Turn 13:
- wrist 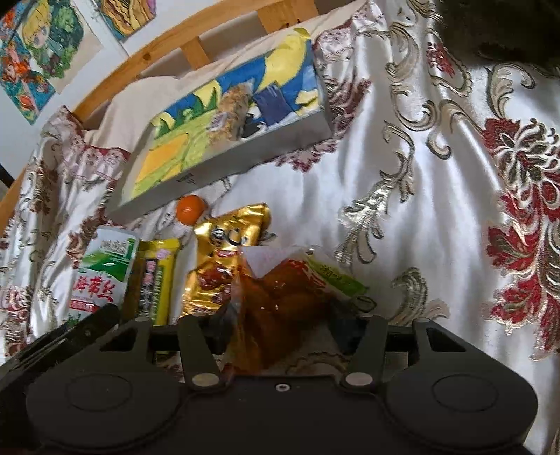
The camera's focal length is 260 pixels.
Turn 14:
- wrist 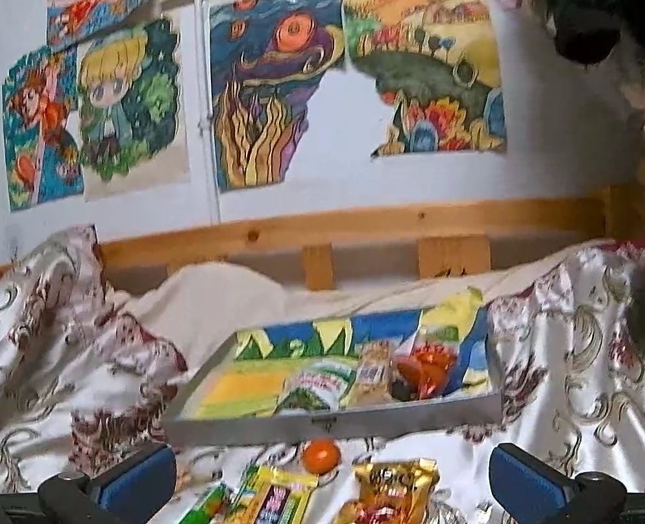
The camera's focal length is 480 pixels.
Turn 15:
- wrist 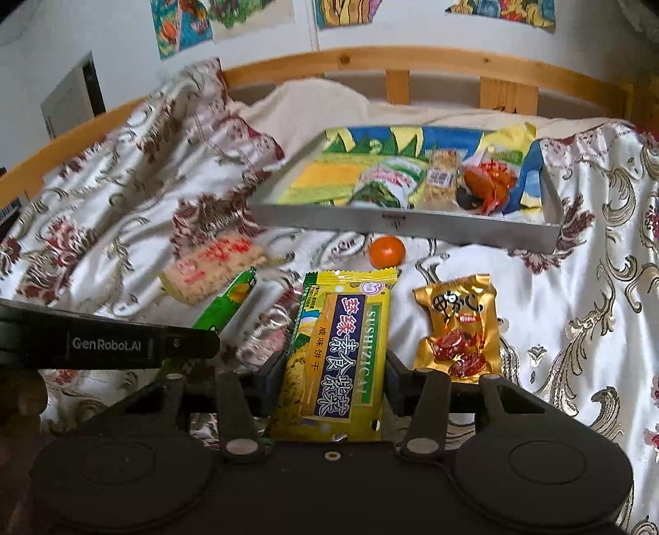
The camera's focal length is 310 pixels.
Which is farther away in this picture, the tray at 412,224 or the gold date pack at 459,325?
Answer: The tray
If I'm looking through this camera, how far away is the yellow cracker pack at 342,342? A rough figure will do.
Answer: Approx. 14 cm
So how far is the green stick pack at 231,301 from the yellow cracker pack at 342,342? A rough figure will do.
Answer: Approx. 10 cm
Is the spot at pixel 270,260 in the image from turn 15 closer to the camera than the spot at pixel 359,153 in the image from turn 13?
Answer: No
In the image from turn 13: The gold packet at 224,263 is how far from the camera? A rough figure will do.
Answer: Approx. 19 cm
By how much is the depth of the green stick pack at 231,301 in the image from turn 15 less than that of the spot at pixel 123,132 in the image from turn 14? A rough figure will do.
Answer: 71 cm
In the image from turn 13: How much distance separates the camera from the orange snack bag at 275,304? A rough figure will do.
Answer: Approx. 13 cm
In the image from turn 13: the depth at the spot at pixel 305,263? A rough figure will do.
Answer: Approx. 14 cm
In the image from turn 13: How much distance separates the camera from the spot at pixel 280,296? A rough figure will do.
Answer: Approx. 13 cm
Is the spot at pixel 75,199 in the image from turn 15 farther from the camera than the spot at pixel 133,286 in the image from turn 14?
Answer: No
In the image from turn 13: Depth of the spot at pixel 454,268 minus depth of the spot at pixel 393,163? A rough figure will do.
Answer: Approx. -6 cm
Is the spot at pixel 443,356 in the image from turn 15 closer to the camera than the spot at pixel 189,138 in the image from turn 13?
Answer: Yes
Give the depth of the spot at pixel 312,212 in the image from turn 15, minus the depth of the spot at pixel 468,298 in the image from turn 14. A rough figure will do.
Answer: -28 cm
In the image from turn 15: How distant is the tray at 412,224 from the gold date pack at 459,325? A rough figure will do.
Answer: Approx. 13 cm
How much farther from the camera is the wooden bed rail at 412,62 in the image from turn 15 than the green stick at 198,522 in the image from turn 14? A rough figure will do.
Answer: 15 cm
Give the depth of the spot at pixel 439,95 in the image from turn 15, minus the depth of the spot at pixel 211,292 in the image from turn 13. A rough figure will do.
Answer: 31 cm
